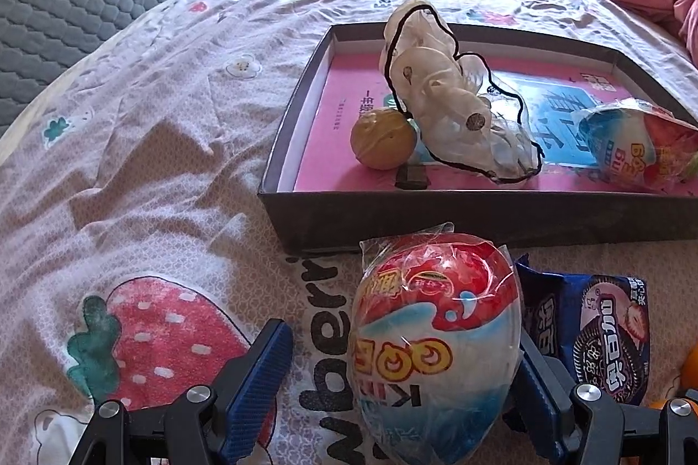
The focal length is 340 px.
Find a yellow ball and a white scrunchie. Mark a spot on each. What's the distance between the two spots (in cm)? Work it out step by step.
Yellow ball: at (384, 137), depth ≈ 16.3 cm
White scrunchie: at (453, 99), depth ≈ 13.9 cm
Difference across the image ≈ 3.3 cm
Depth difference = 16.3 - 13.9 = 2.4 cm
Straight-line distance = √(difference across the image² + depth difference²) = √(3.3² + 2.4²) = 4.1 cm
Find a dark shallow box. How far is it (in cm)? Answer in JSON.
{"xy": [502, 220], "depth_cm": 13.9}
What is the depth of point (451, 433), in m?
0.076
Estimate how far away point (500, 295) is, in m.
0.083
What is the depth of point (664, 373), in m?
0.114
